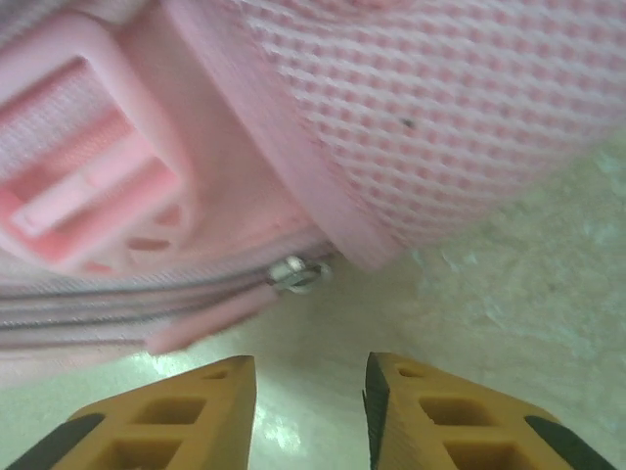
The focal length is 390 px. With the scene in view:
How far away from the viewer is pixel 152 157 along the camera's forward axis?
0.064 meters

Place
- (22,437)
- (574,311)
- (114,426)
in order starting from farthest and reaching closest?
(22,437)
(574,311)
(114,426)

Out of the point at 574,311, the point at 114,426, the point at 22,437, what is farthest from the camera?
the point at 22,437

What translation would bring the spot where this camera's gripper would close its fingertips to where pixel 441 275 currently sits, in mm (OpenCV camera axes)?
(33, -23, 5)

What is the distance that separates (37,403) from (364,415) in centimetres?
9.9

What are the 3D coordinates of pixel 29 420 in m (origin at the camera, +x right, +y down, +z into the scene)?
(-0.086, 0.058, 0.117)

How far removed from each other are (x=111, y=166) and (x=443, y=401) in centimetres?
7.2

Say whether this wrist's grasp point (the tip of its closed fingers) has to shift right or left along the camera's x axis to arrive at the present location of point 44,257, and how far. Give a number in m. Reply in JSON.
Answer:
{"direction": "left", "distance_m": 0.046}

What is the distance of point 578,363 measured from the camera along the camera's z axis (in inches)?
3.84

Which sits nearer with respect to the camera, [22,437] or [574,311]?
[574,311]

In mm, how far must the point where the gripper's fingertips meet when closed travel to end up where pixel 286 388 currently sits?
18

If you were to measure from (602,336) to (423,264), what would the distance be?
48 millimetres

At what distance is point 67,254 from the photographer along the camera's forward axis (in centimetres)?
6.6

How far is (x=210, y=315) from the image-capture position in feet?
0.277

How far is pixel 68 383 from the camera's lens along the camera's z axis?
0.115 meters

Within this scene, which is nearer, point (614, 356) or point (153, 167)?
point (153, 167)

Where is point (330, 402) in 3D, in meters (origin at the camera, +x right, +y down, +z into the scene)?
(0.005, 0.047, 0.106)

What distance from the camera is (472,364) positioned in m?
0.101

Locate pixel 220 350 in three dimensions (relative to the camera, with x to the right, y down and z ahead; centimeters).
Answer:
(-2.5, 3.3, 10.8)

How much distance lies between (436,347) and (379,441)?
0.093 ft

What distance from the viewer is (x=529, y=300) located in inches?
3.82

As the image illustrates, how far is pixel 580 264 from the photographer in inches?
3.73

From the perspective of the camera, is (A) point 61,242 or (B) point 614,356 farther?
(B) point 614,356

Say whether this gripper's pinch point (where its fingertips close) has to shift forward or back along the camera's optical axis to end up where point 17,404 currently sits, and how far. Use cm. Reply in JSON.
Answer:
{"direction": "forward", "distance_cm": 2.3}

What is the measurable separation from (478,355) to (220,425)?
0.227 feet

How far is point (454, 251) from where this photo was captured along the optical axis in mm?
98
